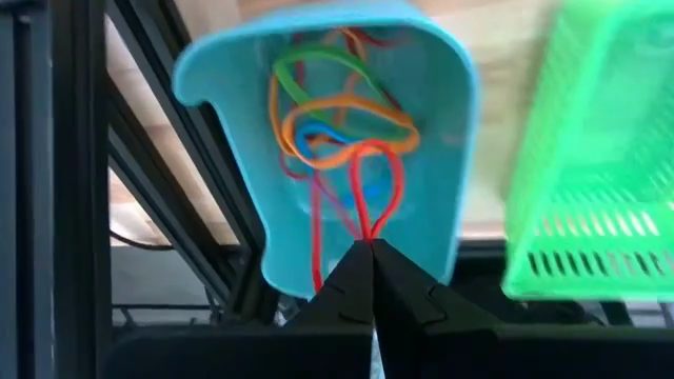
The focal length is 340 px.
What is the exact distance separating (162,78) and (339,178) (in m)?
0.11

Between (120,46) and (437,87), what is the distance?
0.16m

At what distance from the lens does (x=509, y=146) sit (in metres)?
0.19

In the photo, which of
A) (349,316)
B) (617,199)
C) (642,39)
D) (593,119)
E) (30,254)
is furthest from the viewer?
(617,199)

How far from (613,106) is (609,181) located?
0.05 meters

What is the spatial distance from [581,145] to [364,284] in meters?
0.18

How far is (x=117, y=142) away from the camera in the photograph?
191mm

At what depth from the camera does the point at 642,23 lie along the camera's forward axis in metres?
0.14

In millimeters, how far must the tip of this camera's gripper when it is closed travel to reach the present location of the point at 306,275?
115

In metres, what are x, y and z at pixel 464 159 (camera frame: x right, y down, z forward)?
(0.046, -0.012, 0.126)

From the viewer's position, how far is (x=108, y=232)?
0.12m

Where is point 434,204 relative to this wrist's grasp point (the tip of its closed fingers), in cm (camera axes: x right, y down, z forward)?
(4.2, -1.3, 7.7)

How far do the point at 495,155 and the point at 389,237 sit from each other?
8.2cm

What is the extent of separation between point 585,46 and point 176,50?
0.529 feet

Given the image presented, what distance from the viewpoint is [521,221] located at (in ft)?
0.54

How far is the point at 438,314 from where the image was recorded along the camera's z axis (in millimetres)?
61

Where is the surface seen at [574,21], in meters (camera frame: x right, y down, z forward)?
(0.083, -0.061, 0.120)

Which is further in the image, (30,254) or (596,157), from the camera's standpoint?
(596,157)

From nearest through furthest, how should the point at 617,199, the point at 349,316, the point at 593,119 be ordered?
the point at 349,316 < the point at 593,119 < the point at 617,199

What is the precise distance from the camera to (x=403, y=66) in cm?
16.1

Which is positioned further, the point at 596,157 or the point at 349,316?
the point at 596,157

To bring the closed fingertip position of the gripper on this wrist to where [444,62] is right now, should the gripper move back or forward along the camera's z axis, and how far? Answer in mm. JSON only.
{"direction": "forward", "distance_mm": 26}

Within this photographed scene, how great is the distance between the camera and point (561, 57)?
12.6cm

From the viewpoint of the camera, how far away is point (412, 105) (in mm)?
175

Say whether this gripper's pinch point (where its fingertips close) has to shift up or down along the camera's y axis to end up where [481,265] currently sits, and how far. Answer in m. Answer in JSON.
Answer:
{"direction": "down", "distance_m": 0.037}

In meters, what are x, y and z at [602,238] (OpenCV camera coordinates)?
(0.157, 0.027, 0.201)

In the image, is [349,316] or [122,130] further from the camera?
[122,130]
